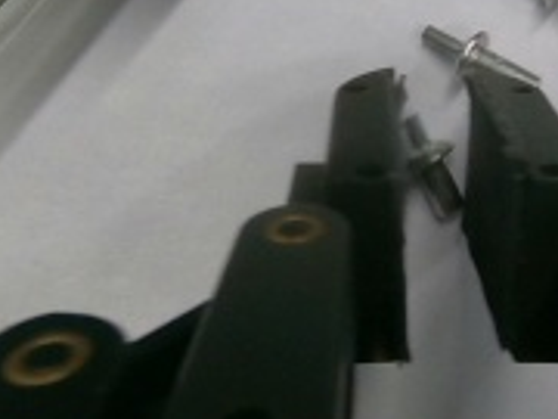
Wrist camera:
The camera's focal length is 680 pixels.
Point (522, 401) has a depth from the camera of ten centimetres.
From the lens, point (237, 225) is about eleven centimetres away.
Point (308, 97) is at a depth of eleven centimetres.
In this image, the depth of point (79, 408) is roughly five centimetres.
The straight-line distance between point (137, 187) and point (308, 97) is three centimetres.
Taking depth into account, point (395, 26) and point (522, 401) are six centimetres apart.
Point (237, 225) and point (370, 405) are three centimetres apart.
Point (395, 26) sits eleven centimetres from the camera.
